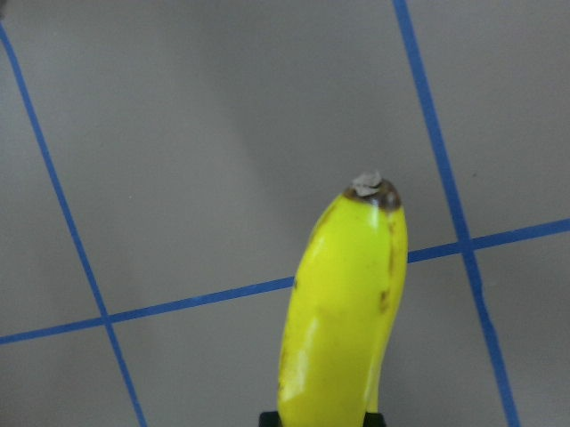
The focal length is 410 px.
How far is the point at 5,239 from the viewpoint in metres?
0.499

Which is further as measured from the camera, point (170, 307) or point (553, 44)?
point (170, 307)

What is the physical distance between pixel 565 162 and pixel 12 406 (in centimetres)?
69.3

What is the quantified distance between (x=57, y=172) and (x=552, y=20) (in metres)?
0.491

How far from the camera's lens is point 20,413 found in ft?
1.783

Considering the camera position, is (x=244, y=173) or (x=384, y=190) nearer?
(x=384, y=190)

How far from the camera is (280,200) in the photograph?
0.391 metres

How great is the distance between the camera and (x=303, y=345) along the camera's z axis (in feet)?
0.445

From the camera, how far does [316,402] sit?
0.132 m

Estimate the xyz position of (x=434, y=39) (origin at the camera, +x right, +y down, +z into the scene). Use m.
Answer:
(0.120, -0.139, 0.330)

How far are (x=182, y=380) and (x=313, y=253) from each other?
38.2 cm

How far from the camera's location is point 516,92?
1.051 feet

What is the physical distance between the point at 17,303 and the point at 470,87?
0.560 meters

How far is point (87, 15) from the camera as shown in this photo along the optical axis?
16.36 inches

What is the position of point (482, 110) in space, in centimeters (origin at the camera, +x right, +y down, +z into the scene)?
(15.8, -8.1, 32.9)

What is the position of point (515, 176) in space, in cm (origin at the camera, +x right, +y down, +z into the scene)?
(18.5, -2.9, 33.0)

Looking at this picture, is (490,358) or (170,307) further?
(170,307)

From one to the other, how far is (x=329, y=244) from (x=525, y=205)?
26.4cm

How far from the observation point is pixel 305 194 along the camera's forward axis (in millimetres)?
383

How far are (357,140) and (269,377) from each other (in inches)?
10.09

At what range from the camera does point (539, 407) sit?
35.5 centimetres

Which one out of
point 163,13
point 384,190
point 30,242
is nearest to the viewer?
point 384,190

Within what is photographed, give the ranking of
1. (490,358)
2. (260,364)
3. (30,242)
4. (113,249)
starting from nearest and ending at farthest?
(490,358), (260,364), (113,249), (30,242)
